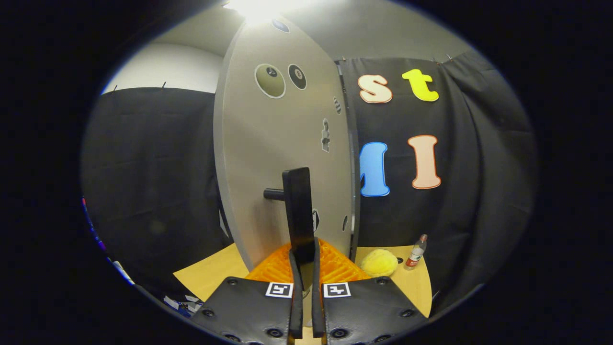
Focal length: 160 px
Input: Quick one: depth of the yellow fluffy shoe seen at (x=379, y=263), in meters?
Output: The depth of the yellow fluffy shoe seen at (x=379, y=263) is 0.516 meters.
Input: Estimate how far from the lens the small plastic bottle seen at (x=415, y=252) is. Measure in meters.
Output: The small plastic bottle seen at (x=415, y=252) is at a depth of 0.489 meters.
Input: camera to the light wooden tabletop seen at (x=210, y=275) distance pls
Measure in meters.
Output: From where the picture was taken, the light wooden tabletop seen at (x=210, y=275) is about 0.540 meters away.
